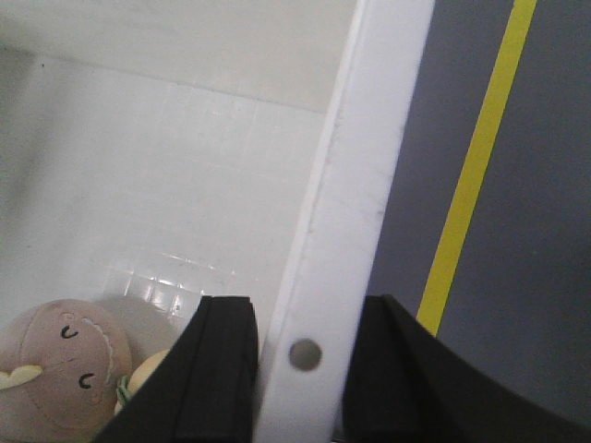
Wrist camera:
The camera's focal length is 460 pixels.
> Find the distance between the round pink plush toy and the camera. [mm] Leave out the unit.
260
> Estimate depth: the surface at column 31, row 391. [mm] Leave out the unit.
250
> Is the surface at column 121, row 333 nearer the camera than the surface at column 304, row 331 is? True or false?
false
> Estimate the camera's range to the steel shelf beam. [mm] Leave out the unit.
can't see any steel shelf beam
